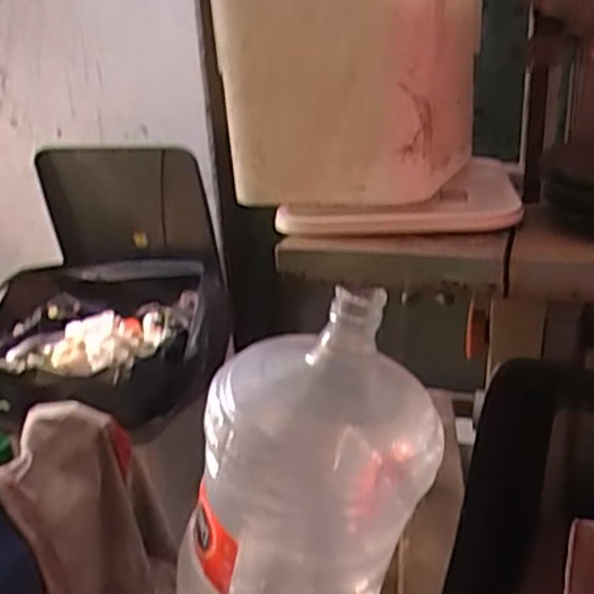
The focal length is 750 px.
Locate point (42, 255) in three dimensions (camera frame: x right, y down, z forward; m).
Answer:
(-0.622, -0.100, 1.860)

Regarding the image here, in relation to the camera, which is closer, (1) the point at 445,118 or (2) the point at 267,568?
(1) the point at 445,118

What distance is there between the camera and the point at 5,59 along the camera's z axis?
1.778m

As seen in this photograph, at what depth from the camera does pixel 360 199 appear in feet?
1.977

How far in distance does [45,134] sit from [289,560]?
128.0cm

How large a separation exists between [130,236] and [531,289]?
4.508 feet

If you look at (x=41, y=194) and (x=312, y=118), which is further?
(x=41, y=194)

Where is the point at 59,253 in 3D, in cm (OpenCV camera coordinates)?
(-56.8, -10.5, 182.1)

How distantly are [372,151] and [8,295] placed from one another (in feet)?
4.516

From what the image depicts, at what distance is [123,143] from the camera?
166.7 cm

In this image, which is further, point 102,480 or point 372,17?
point 102,480

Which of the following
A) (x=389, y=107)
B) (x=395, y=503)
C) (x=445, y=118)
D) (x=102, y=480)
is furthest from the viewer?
(x=102, y=480)

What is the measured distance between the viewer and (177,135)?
1.717m

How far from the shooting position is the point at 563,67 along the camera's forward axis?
0.592m

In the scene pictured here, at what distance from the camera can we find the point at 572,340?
0.647 metres

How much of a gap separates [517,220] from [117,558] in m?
0.700

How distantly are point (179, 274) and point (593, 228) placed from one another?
1.316 m

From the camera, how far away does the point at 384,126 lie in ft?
1.873

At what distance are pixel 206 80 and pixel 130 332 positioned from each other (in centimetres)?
57.7

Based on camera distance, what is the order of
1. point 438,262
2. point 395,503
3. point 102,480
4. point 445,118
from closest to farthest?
point 438,262 → point 445,118 → point 395,503 → point 102,480

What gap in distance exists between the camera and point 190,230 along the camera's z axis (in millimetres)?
1737

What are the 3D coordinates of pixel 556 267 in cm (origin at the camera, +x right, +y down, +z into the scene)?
(17.1, -1.9, 48.6)

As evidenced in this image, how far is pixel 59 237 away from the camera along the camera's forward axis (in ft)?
5.932
